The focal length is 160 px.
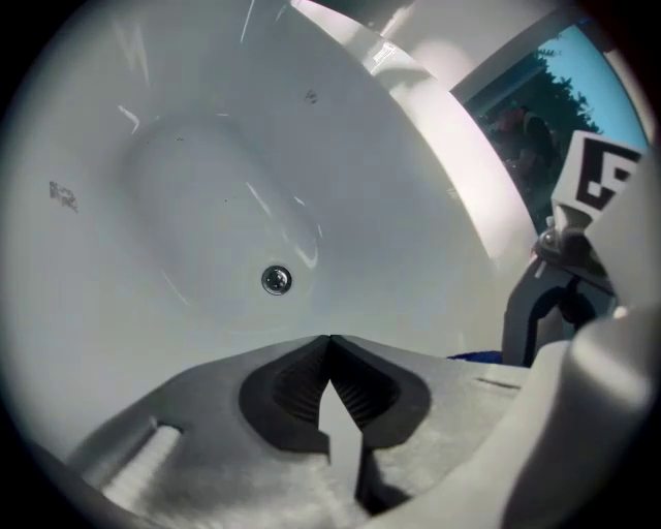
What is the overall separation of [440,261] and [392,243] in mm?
104

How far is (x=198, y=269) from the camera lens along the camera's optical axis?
0.931ft

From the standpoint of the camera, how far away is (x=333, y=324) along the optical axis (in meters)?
0.353

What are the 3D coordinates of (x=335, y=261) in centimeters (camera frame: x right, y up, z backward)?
(1.2, 0.2, -38.6)

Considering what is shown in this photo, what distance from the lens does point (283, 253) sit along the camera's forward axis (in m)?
0.368

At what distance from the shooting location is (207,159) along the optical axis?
325mm

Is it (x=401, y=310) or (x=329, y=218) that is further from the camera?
(x=329, y=218)

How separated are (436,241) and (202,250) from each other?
49.5 cm

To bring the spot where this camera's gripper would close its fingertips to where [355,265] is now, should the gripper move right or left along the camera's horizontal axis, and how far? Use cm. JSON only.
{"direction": "right", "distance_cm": 5.2}

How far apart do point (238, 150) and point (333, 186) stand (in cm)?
31.5

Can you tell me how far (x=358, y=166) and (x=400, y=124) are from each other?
12.1 centimetres

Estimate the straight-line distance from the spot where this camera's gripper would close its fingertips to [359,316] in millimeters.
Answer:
254

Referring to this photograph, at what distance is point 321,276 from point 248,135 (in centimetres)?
48.0

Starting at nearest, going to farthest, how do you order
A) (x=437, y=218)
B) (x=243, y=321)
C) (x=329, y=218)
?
(x=437, y=218) → (x=243, y=321) → (x=329, y=218)

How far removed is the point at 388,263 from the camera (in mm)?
329

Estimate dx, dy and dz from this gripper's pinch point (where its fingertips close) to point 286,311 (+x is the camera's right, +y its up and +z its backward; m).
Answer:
(-0.108, -0.058, -0.231)

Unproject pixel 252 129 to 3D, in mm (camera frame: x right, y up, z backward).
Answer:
(-235, 404, -358)

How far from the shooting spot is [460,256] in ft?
0.810

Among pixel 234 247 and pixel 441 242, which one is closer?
pixel 441 242

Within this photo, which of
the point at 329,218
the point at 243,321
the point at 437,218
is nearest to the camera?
the point at 437,218

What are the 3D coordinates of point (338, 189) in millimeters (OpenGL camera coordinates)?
(18, 172, -345)

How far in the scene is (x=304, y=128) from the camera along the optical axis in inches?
12.44

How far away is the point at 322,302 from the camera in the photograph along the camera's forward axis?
37.0cm

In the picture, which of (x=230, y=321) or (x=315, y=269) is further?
(x=315, y=269)

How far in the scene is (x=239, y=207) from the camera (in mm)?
346

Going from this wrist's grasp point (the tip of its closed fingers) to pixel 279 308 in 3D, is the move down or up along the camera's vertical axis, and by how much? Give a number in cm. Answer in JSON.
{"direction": "down", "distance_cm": 5.0}

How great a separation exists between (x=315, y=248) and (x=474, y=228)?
348mm
